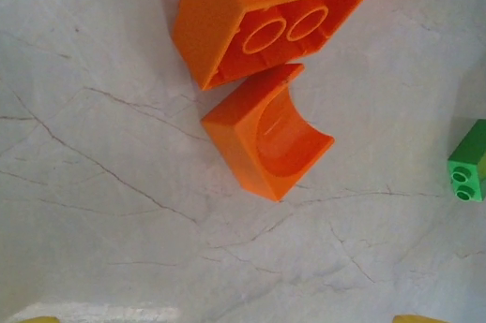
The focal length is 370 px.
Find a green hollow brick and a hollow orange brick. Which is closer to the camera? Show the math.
Green hollow brick: pixel (475, 168), depth ≈ 20.2 cm
Hollow orange brick: pixel (268, 146), depth ≈ 12.3 cm
Compare the depths: 12.3 < 20.2
Answer: hollow orange brick
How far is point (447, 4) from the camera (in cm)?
17.5
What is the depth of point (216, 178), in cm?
12.7
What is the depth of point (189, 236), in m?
0.127
